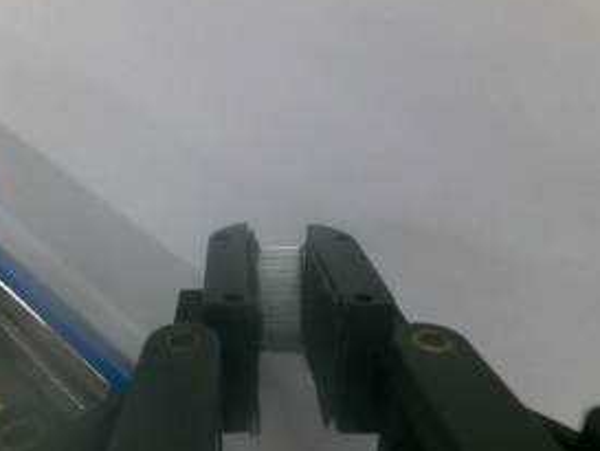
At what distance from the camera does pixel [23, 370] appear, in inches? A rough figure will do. 3
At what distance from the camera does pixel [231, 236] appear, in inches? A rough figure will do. 4
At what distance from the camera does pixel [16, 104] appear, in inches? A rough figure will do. 5
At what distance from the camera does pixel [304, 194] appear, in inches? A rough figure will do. 5
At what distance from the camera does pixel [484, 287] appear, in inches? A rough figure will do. 5
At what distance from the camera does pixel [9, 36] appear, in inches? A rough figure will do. 6
